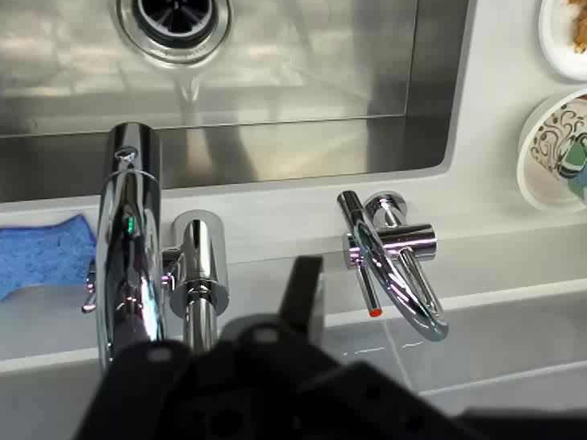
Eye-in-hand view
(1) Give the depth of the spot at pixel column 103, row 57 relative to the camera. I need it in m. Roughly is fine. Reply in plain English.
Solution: From where the picture was taken, the spot at pixel column 103, row 57 is about 0.68 meters away.
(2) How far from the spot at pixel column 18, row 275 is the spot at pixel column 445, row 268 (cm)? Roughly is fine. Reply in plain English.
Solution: A string stretched from the spot at pixel column 445, row 268 to the spot at pixel column 18, row 275 would measure 44 centimeters.
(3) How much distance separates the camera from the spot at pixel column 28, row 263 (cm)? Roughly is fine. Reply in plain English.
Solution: Along the camera's viewing axis, the spot at pixel column 28, row 263 is 63 centimeters out.
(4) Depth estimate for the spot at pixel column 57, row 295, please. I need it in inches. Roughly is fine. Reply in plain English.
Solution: The spot at pixel column 57, row 295 has a depth from the camera of 26 inches.
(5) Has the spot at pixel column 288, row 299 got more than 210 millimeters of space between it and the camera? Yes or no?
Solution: no
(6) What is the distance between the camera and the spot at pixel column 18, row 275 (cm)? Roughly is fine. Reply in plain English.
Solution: In camera coordinates, the spot at pixel column 18, row 275 has a depth of 63 centimeters.
